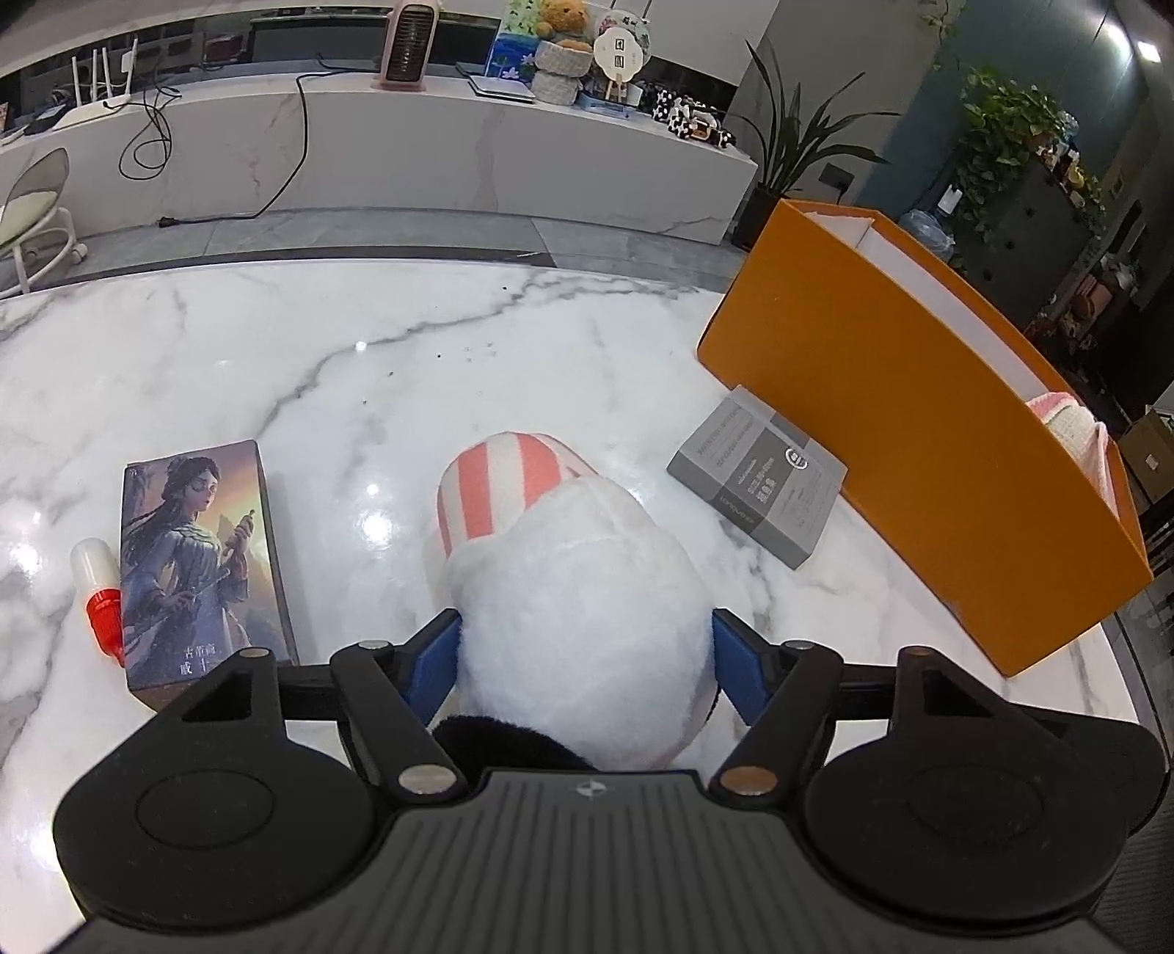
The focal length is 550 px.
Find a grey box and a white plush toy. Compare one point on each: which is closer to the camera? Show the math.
Grey box: pixel (748, 461), depth ~ 26.7 cm
White plush toy: pixel (585, 607), depth ~ 11.8 cm
Depths: 11.8 < 26.7
Closer: white plush toy
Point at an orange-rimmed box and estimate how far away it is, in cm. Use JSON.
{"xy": [853, 332], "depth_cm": 25.8}
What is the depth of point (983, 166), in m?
1.583
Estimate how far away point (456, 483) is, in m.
0.158
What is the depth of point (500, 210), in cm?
125.9
